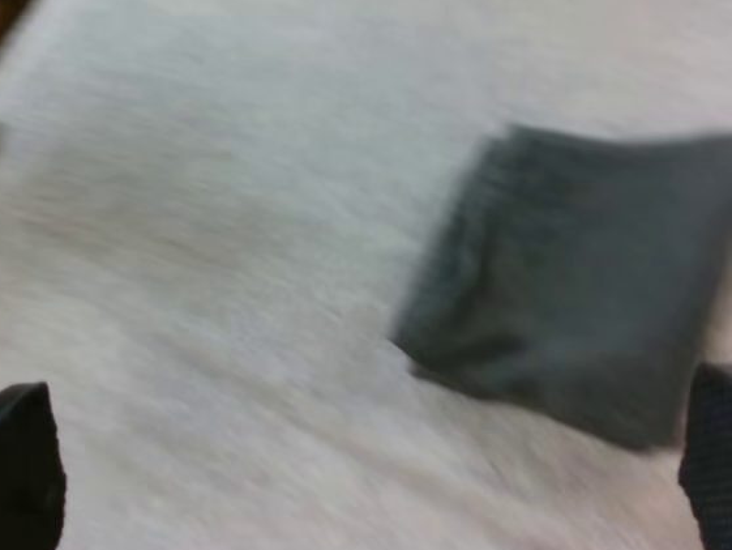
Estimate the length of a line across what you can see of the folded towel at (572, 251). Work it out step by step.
Physical size ≈ 15.8 cm
Edges: (528, 407), (605, 140)
Size in the image = √((605 − 528)² + (407 − 140)²) = 278 px
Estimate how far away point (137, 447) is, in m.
0.491
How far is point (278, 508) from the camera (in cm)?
44.9
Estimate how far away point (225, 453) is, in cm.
47.6
